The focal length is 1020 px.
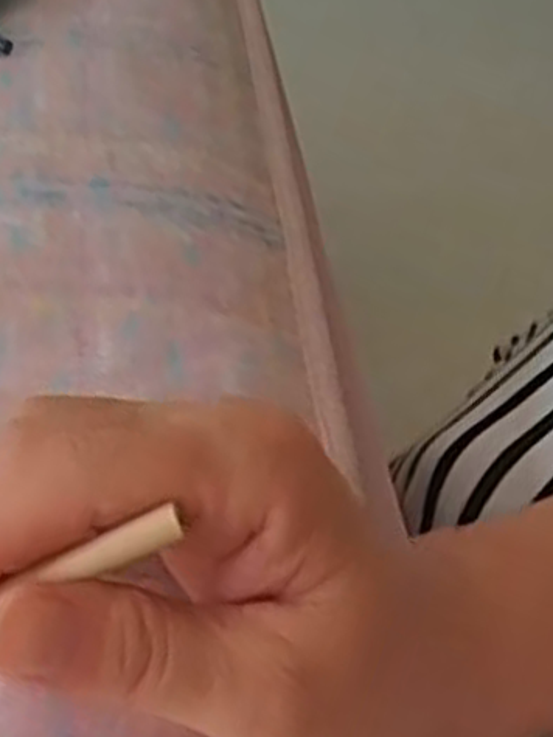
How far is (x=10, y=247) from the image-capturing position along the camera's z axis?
322 mm

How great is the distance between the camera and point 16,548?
190 millimetres

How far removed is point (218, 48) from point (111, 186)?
11.6cm

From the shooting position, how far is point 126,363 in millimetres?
312

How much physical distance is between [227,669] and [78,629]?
29mm

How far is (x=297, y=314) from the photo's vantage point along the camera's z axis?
0.350 meters

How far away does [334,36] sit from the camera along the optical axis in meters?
1.193

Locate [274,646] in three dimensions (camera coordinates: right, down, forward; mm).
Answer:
(-1, 52, 201)

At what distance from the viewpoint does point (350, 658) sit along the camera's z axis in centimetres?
20.8

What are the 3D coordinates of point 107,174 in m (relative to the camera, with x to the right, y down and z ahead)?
(-0.059, -0.068, 0.353)

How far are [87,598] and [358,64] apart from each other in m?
1.116

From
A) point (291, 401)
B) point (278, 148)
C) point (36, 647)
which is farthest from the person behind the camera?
point (278, 148)

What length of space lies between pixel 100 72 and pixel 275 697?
266 millimetres

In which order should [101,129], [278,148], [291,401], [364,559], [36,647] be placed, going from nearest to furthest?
[36,647] < [364,559] < [291,401] < [101,129] < [278,148]

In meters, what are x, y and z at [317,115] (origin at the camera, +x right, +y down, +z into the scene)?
(0.055, -0.331, 1.319)

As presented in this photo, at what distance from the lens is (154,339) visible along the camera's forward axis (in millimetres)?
317

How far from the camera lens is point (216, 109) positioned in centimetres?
40.0

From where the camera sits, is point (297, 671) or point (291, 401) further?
point (291, 401)

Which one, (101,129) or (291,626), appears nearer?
(291,626)

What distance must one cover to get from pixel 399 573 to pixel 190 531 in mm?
52

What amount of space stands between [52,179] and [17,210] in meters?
0.019

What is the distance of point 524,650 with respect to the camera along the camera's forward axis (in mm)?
245

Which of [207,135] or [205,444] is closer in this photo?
[205,444]
